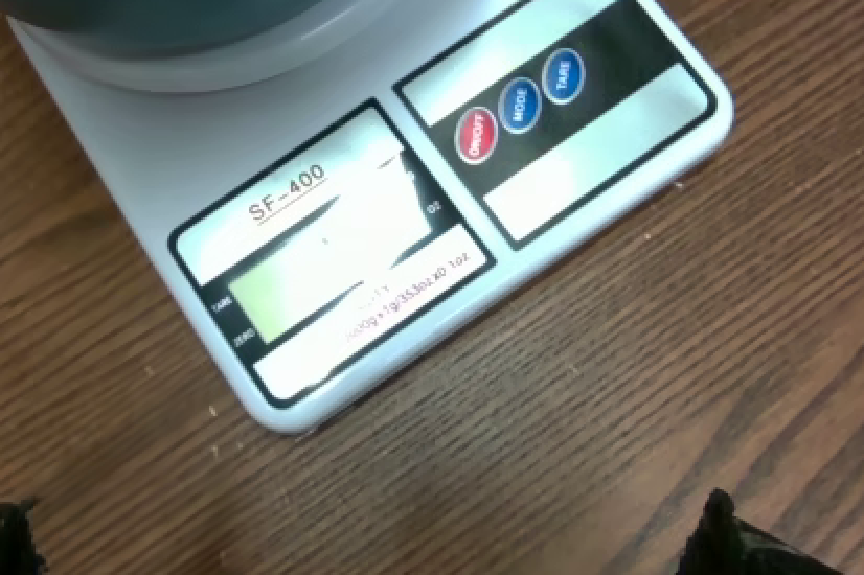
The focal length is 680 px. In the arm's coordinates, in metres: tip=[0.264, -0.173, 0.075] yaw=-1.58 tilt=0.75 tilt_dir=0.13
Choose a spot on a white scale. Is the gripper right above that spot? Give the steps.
White scale: at (478, 105)
Where the gripper would land: (407, 527)
Gap right in the picture ≈ 0.021 m
Gap up in the picture ≈ 0.107 m
Picture right, in the arm's axes = (cos(yaw), sin(yaw)) = (cos(-1.58), sin(-1.58)) = (-0.009, -1.000)
Picture up, in the arm's axes = (-sin(yaw), cos(yaw)) = (1.000, -0.009)
Move = gap right × picture right + gap up × picture up = 0.021 × (-0.009, -1.000) + 0.107 × (1.000, -0.009) = (0.107, -0.022) m
Target = tip + move = (0.264, -0.173) + (0.107, -0.022) = (0.371, -0.195) m
Length of the move = √(0.107² + (-0.022)²) = 0.109 m
Lined up (within 0.02 m)? 0.109 ≥ 0.02, so no
